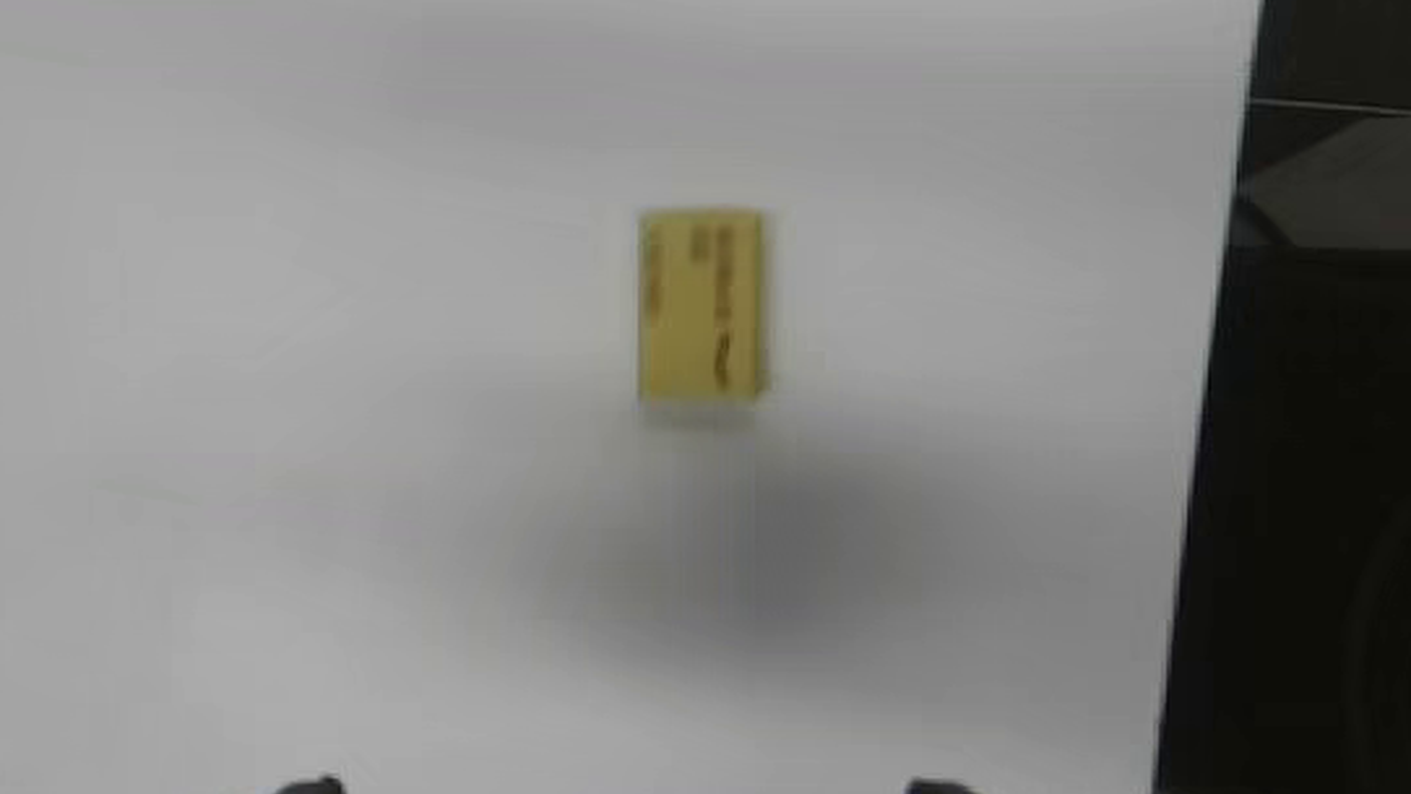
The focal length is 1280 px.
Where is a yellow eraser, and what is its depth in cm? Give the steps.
Pixel: (701, 253)
Edge pixels: (702, 209), (702, 399)
Apparent size = 399 - 209 = 190 px
True size ≈ 3.2 cm
Distance from the camera = focal length · true size / apparent size = 1280 · 3.2 / 190 = 21.6 cm
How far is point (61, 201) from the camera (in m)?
0.24
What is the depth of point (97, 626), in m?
0.24
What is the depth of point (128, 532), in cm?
24.2
